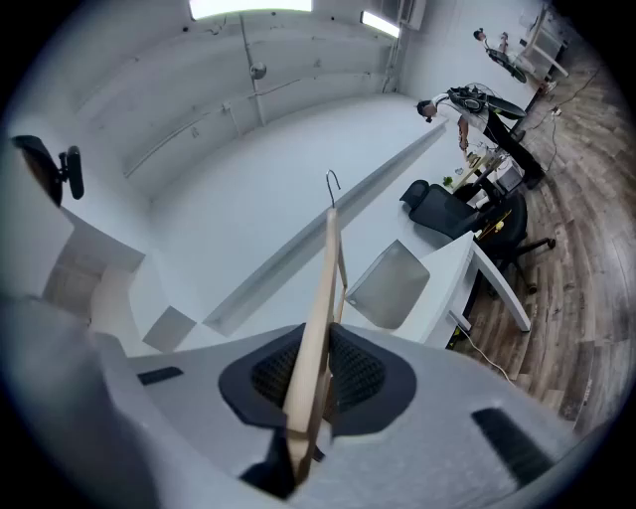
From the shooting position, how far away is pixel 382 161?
1363mm

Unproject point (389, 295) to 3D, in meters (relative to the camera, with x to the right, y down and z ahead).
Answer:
(0.289, 0.179, 0.570)

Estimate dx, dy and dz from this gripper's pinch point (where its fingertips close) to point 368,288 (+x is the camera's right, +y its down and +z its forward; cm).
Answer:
(20.6, 9.4, 47.2)

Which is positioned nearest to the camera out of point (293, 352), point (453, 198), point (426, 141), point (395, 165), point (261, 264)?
point (293, 352)

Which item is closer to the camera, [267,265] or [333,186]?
[267,265]

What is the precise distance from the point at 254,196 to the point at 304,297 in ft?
3.02

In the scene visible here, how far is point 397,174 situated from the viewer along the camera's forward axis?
5.059 ft

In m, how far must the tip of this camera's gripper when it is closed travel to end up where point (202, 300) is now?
1.10

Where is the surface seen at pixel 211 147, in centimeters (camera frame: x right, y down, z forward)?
(-136.2, -132.7, 142.3)

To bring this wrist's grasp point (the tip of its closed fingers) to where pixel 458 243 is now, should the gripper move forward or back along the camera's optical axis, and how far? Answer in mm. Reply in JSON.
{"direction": "forward", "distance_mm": 446}

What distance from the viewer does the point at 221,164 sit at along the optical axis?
54.44 inches

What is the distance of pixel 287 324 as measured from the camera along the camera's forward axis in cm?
94.9

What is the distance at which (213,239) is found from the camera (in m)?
1.01

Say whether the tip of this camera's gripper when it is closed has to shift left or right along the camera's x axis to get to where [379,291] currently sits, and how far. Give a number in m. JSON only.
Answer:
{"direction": "right", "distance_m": 0.252}

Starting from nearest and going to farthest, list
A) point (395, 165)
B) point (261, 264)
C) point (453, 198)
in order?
1. point (261, 264)
2. point (453, 198)
3. point (395, 165)

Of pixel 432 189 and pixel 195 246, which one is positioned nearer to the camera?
pixel 195 246

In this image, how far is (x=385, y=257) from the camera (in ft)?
2.06

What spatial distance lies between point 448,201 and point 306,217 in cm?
130.6

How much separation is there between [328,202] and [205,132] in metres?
1.74

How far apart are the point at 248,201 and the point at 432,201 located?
1628 millimetres

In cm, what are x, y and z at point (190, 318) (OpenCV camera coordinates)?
(-85.4, 44.2, 76.7)

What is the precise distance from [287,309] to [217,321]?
55.4cm

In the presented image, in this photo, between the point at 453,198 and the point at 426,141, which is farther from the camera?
the point at 426,141

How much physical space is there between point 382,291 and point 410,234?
91.5 cm

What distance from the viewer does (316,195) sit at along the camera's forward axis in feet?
3.81

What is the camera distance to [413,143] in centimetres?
162.4

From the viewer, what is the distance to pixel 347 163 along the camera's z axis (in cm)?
132.9
